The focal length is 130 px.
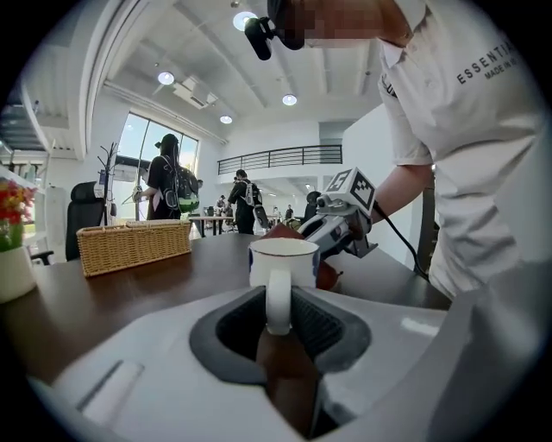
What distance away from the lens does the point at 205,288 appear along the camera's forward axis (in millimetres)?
192

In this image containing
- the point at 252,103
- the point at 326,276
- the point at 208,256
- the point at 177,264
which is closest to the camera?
the point at 326,276

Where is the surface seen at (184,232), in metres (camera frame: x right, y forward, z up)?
(-0.288, 0.350, -0.035)

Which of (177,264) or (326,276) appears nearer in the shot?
(326,276)

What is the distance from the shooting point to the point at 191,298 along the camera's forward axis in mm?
160

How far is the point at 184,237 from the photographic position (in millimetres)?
350

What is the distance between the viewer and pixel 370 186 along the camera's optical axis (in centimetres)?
19.8

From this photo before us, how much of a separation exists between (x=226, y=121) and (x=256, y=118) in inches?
59.01

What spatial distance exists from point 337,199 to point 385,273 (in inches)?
8.38

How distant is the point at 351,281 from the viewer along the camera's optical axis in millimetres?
222

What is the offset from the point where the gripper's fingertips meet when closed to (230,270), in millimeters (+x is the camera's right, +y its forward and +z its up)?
(-113, 163, -58)

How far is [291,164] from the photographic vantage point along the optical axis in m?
5.284

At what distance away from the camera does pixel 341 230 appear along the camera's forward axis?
190 millimetres

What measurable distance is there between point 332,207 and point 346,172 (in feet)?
0.239

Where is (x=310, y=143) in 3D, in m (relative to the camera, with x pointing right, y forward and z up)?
(1.412, 4.890, 3.264)

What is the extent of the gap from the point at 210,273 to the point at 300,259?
230 mm

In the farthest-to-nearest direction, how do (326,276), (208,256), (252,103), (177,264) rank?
(252,103), (208,256), (177,264), (326,276)

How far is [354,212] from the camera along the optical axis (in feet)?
0.600

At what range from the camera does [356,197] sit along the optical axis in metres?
0.184

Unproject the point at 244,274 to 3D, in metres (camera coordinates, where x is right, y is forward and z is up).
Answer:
(-0.069, 0.258, -0.114)

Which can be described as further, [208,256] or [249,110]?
[249,110]

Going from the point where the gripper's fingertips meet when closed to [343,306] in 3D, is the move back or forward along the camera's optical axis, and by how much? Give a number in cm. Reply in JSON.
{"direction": "back", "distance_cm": 4.6}

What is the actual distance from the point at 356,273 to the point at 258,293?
10.26 inches

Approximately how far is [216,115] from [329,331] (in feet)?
25.423

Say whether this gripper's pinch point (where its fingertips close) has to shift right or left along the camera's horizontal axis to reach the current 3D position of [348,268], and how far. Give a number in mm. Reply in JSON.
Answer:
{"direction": "right", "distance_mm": 167}

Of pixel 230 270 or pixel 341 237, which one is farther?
pixel 230 270

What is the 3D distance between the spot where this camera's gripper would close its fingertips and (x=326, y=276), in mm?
108
